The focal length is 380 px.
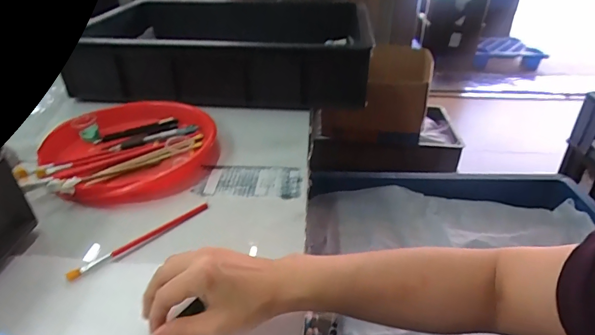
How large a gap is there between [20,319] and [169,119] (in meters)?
0.393

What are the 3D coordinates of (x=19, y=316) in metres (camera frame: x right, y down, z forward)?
(-0.251, 0.135, 0.347)

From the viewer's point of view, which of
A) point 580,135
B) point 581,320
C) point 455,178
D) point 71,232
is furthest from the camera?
point 580,135

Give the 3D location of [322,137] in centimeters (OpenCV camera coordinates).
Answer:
(10.1, -12.3, 156.6)

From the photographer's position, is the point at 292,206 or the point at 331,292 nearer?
the point at 331,292

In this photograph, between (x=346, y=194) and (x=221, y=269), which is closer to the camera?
(x=221, y=269)

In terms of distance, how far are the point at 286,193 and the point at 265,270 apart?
0.208m

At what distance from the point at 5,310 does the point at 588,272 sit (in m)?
0.474

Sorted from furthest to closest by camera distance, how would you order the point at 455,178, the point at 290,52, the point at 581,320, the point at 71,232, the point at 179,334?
the point at 455,178
the point at 290,52
the point at 71,232
the point at 179,334
the point at 581,320

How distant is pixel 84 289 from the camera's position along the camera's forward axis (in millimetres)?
374

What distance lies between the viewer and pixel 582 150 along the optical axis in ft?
5.703

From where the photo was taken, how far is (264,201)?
49.9 centimetres

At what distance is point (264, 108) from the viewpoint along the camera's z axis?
75.2 cm

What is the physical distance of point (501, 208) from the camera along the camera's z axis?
832 millimetres

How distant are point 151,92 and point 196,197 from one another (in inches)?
12.83

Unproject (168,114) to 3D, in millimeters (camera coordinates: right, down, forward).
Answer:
(-225, -92, 669)

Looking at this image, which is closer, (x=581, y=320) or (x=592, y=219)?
(x=581, y=320)

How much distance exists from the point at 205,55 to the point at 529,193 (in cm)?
73.2

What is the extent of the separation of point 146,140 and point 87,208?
15.1 cm

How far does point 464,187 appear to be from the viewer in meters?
0.816

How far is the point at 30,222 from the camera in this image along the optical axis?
0.438 metres

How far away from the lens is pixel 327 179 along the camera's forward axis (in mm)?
830

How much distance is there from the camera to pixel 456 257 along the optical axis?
339mm
